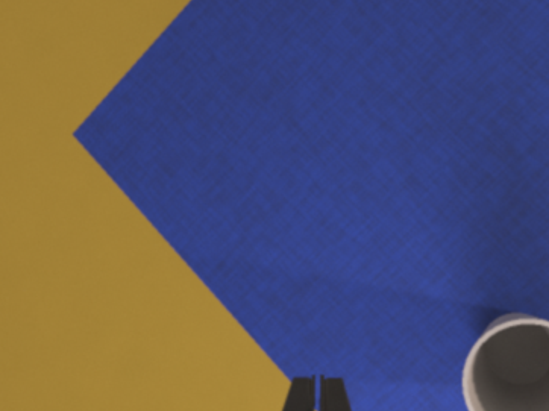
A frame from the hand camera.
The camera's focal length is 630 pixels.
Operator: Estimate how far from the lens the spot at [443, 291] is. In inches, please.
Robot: 20.1
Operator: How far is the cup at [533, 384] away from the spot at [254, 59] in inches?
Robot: 14.3
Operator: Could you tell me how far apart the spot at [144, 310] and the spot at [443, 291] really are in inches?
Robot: 42.3
